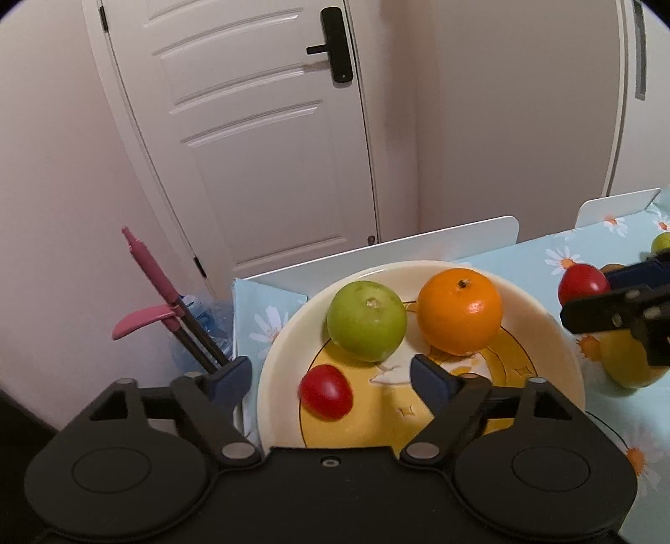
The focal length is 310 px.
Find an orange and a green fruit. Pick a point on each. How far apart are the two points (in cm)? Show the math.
Orange: at (459, 312), depth ≈ 18.0 cm
Green fruit: at (367, 320), depth ≈ 18.6 cm
Gap across the image ≈ 5.7 cm
Depth gap = 18.6 - 18.0 = 0.6 cm
Straight-line distance = √(gap across the image² + depth gap²) = √(5.7² + 0.6²) = 5.7 cm
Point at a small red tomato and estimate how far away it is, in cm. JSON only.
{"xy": [327, 391], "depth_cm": 17.9}
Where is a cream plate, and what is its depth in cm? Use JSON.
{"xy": [540, 322], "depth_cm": 18.2}
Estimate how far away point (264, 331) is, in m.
0.22
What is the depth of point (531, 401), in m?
0.07
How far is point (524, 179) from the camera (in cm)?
57.2
